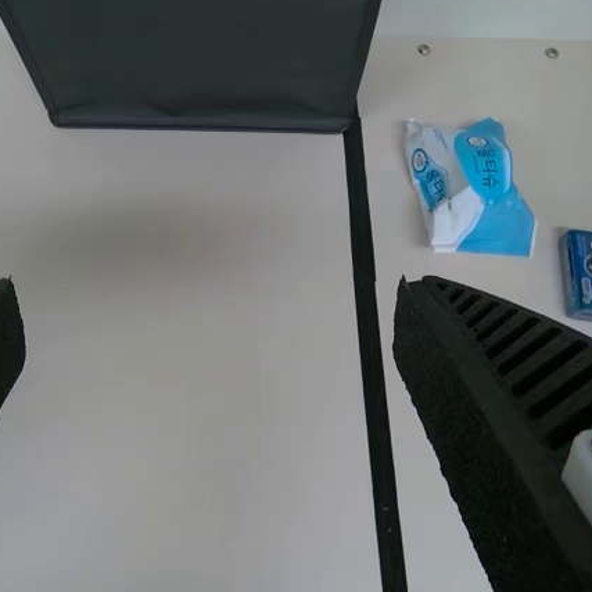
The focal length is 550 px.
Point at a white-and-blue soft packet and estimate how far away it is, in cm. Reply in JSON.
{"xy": [476, 211], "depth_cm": 44.5}
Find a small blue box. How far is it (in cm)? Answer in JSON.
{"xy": [589, 269], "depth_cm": 45.8}
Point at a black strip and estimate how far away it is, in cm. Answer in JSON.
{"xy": [393, 567], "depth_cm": 37.7}
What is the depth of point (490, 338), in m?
0.090
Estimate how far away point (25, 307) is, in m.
0.452
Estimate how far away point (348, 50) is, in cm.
44.8
